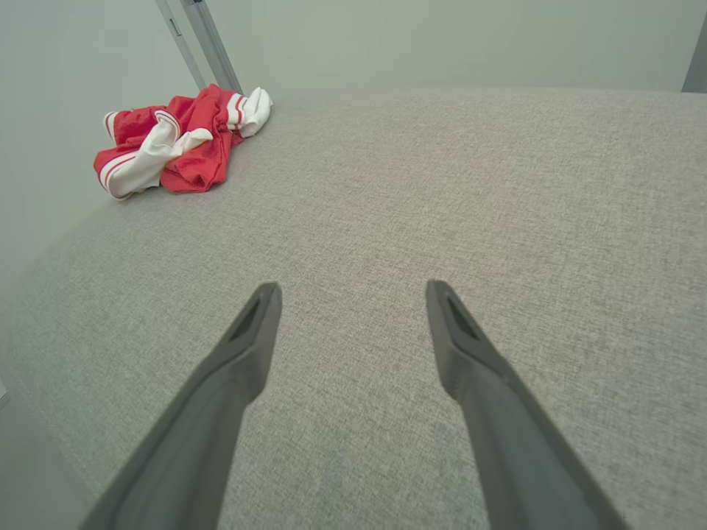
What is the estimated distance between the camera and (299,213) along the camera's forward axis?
28.5 centimetres

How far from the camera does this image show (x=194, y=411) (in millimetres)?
65

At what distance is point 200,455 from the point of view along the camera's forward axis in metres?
0.060

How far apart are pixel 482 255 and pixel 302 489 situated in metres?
0.152

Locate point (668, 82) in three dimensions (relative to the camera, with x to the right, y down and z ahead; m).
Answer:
(0.466, -0.270, 0.530)

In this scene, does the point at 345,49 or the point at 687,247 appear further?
the point at 345,49

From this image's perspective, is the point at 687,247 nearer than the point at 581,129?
Yes

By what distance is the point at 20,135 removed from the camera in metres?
0.588

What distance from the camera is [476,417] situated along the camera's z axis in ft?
0.244

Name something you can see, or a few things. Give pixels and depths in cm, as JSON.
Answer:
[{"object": "garment", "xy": [178, 140], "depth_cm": 35.6}]

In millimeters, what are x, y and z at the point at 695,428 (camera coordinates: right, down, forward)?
(127, 60, 132)

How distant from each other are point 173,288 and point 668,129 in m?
0.378

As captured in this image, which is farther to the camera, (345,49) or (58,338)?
(345,49)

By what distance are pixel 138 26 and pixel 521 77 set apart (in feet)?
2.520

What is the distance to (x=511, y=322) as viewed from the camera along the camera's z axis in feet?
0.587

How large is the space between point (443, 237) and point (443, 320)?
0.474 ft

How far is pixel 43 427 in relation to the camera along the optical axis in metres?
0.243

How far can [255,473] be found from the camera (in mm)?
171
